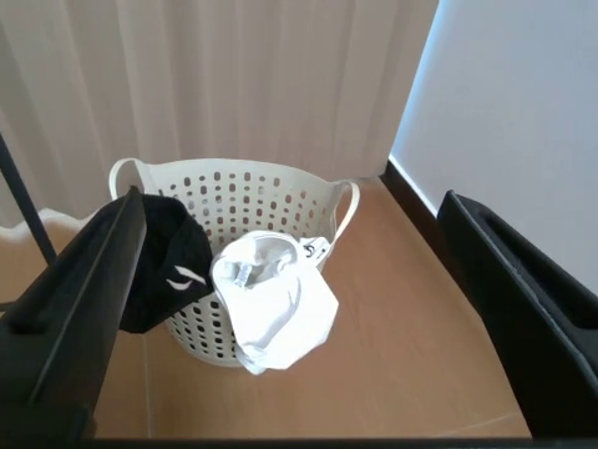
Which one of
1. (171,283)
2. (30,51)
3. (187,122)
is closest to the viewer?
(171,283)

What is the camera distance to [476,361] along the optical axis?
1.002 meters

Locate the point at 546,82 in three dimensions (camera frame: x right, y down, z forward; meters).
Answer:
(0.479, -0.275, 0.829)

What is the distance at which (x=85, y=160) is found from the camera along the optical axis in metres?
1.041

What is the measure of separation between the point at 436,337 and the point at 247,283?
1.969 feet

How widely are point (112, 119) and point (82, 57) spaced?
0.528 feet

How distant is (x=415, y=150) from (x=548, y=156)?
45.9cm

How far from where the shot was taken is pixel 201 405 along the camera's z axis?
83.1 cm

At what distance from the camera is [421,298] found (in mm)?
1119

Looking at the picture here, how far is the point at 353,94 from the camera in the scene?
1172mm

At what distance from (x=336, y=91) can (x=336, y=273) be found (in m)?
0.508

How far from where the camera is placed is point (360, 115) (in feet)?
4.054

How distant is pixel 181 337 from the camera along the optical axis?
85.6cm

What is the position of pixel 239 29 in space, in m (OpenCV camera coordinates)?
(-0.139, -0.458, 0.942)

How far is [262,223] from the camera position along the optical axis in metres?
1.019

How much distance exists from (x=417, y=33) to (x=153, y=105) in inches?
28.17

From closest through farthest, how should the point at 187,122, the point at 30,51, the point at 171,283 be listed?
the point at 171,283 → the point at 30,51 → the point at 187,122

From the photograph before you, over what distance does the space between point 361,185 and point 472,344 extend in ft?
2.060

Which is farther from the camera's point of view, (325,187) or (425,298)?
(425,298)

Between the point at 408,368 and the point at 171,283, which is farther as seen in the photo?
the point at 408,368

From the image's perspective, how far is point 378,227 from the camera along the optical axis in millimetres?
1300

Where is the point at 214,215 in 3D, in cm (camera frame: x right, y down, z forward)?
(-20.9, -2.3, 99.6)
